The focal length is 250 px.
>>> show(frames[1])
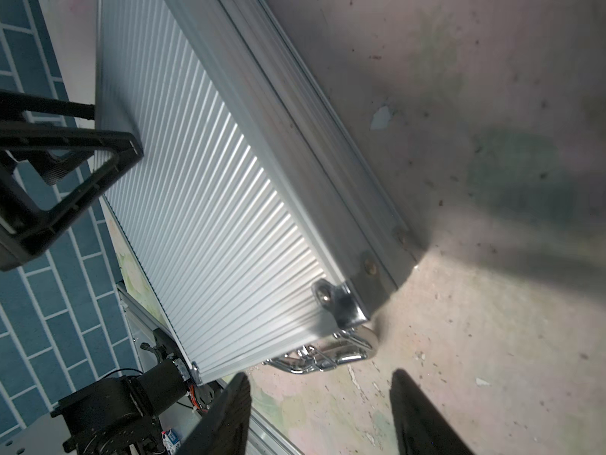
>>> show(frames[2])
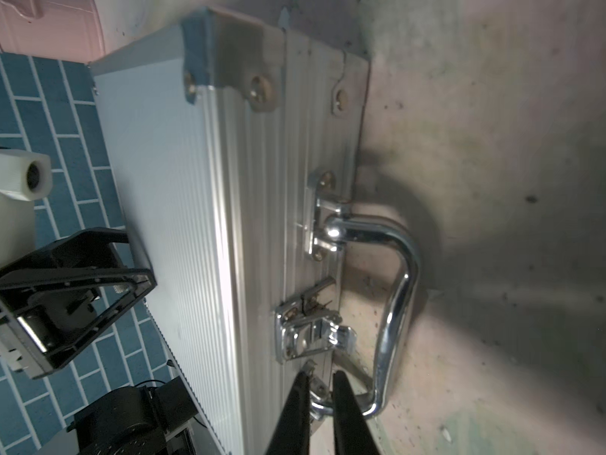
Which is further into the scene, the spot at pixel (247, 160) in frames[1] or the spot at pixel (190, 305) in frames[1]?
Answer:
Probably the spot at pixel (190, 305) in frames[1].
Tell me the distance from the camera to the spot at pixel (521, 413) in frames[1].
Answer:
Roughly 0.121 m.
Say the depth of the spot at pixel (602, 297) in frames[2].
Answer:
Depth: 0.064 m.
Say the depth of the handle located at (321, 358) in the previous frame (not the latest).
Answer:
About 0.197 m from the camera.
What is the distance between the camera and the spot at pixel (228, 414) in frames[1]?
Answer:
Roughly 0.071 m from the viewpoint.
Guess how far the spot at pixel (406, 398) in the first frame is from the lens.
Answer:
That's 0.069 m.
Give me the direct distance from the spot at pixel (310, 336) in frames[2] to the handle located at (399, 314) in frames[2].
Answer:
Looks like 0.038 m.
